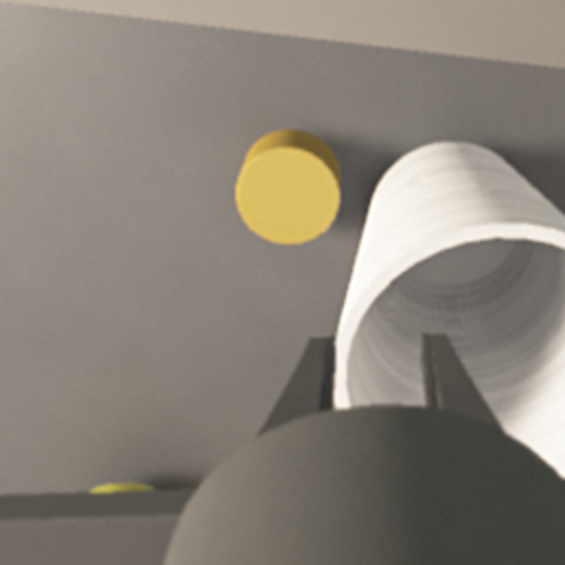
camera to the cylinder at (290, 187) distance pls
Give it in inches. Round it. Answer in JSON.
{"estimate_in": 10}

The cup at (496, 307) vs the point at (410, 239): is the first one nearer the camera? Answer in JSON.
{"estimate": false}

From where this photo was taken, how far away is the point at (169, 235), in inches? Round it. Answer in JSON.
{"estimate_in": 11}

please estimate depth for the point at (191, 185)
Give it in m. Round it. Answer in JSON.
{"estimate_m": 0.28}

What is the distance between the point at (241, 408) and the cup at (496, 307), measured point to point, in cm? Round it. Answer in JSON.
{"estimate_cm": 10}

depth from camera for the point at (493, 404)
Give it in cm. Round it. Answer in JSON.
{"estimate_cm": 23}

